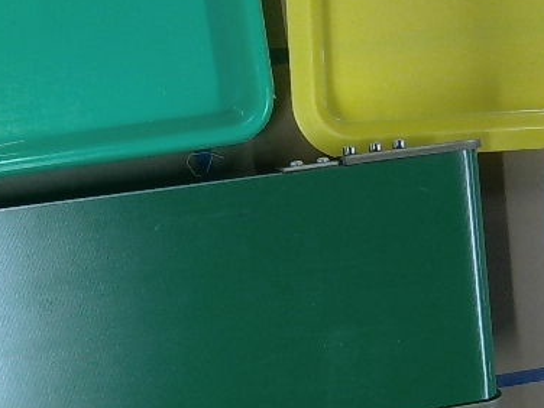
Estimate depth: the spot at (401, 12). Use centimeters.
Answer: 43.4 centimeters
Let me know the depth of the spot at (372, 391). Use centimeters.
Answer: 38.3 centimeters
At what distance from the camera does the spot at (142, 130) appear, in centimeters?
Answer: 42.6 centimeters
Measure the spot at (306, 313) to the spot at (401, 12), straight line. Use centimeters.
Answer: 20.3 centimeters
